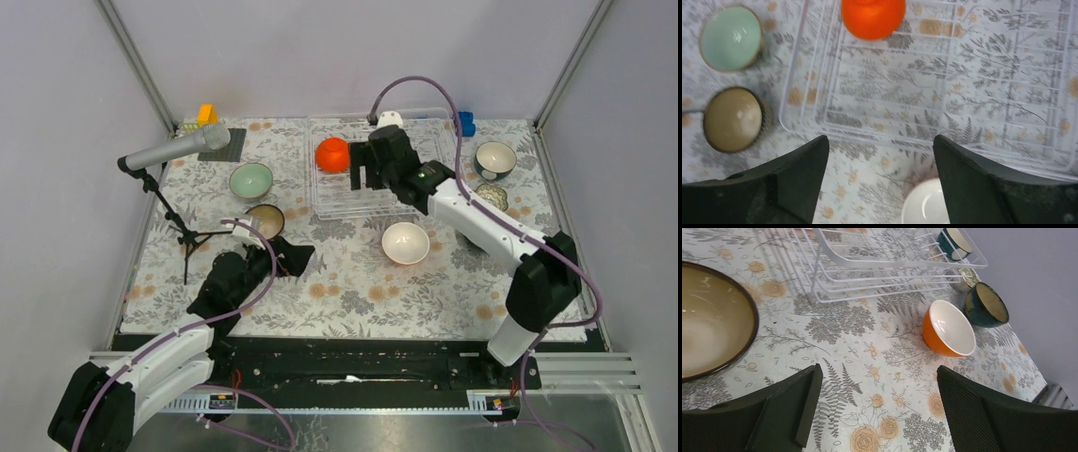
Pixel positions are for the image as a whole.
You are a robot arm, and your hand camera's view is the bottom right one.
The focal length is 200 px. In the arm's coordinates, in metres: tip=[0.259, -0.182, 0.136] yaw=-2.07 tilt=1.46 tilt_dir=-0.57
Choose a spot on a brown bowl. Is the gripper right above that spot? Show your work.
Brown bowl: pixel (710, 321)
Going straight down, the gripper lands at: (825, 406)
Offset right in the image ≈ -0.136 m
Offset up in the image ≈ 0.064 m
Image right, in the arm's axes = (cos(yaw), sin(yaw)) = (cos(-2.07), sin(-2.07)) = (-0.479, -0.878)
Image up, in the arm's axes = (-sin(yaw), cos(yaw)) = (0.878, -0.479)
Move = offset right × image right + offset up × image up = -0.136 × (-0.479, -0.878) + 0.064 × (0.878, -0.479) = (0.121, 0.089) m
Goal = tip + move = (0.259, -0.182) + (0.121, 0.089) = (0.380, -0.093) m
Length of the move = √(0.121² + 0.089²) = 0.150 m
Lined up (within 0.02 m)? 0.150 ≥ 0.02, so no
